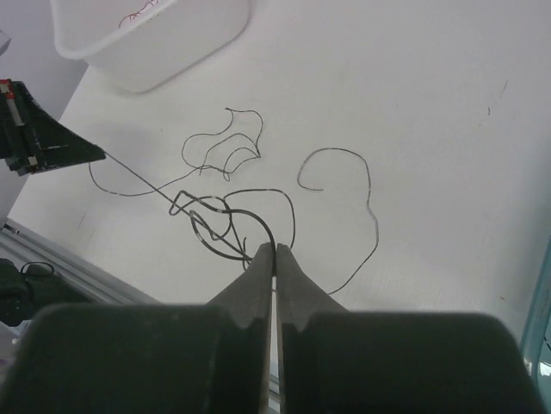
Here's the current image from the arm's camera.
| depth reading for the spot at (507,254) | 0.396 m |
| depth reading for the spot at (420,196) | 0.448 m |
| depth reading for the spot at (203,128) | 0.605 m |
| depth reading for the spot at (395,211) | 0.454 m |
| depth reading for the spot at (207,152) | 0.587 m |
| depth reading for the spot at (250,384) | 0.056 m |
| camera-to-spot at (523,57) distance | 0.457 m |
